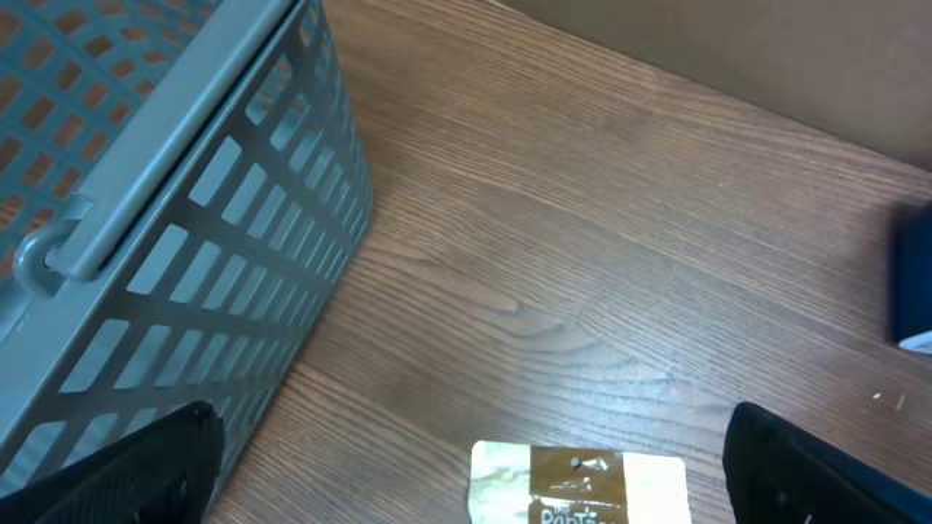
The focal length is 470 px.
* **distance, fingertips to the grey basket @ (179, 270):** 12.7 cm
